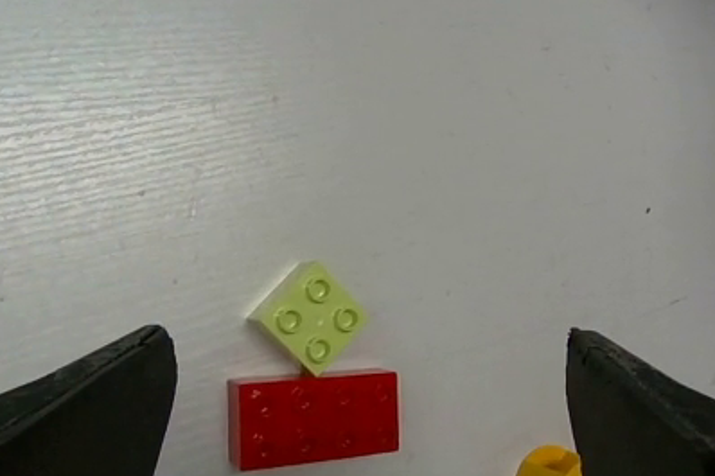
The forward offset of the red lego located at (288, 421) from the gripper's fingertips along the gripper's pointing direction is 1.5 inches.
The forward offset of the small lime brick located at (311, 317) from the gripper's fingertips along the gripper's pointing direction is 2.8 inches.
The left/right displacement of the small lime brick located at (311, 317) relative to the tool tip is 1.0 inches to the left.
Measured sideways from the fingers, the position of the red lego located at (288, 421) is 1.3 inches to the left.
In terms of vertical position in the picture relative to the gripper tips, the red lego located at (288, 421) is further down.
